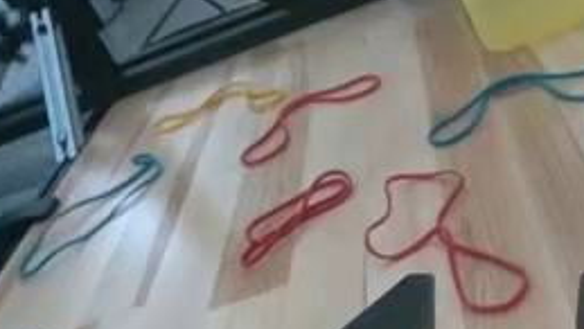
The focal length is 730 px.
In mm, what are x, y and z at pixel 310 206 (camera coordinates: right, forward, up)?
(12, 437, -25)

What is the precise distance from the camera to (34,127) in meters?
0.82

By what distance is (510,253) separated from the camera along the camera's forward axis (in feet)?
1.05

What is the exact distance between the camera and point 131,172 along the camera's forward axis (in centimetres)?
60.6

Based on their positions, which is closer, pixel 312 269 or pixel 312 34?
pixel 312 269

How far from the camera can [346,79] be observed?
579 millimetres

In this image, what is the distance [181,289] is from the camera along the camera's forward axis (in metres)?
0.43

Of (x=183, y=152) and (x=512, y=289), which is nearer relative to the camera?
(x=512, y=289)

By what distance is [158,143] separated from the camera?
640mm

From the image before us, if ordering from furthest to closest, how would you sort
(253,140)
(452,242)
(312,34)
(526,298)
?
(312,34), (253,140), (452,242), (526,298)

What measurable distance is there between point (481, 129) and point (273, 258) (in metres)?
0.14

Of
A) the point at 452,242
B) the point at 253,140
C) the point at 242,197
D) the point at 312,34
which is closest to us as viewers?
the point at 452,242

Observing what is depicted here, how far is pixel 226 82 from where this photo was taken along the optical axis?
0.70 meters

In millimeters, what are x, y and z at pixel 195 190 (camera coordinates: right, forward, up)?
(-64, 528, -18)

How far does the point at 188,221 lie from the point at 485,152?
0.656 feet

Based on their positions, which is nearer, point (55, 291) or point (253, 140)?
point (55, 291)

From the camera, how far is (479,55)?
50.9 centimetres

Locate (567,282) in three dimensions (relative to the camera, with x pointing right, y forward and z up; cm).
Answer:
(11.4, 29.0, -5.0)

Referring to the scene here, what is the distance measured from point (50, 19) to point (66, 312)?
0.37 metres

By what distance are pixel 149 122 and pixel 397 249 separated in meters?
0.38

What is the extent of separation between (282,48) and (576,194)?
1.380 ft

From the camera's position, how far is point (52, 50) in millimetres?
735

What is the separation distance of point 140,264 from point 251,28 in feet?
1.12
